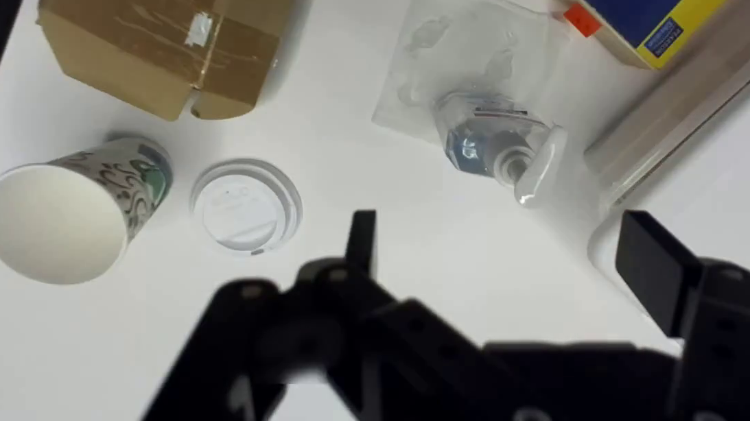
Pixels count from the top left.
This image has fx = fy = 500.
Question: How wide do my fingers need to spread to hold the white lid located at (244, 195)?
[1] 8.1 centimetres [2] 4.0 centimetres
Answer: 1

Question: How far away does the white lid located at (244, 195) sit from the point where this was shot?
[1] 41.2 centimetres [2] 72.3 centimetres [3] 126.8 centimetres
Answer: 1

